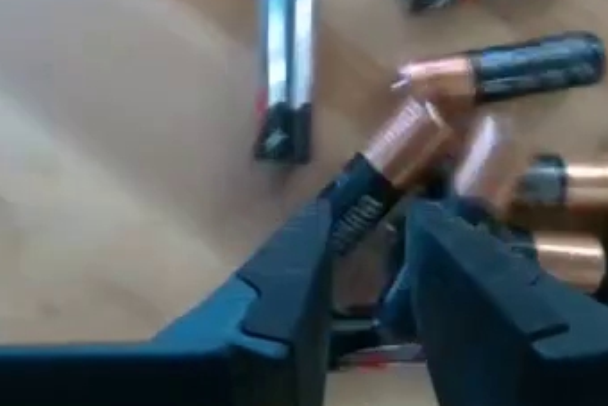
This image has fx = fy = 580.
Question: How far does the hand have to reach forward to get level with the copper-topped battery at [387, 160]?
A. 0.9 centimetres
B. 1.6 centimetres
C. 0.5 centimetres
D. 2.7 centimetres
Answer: D

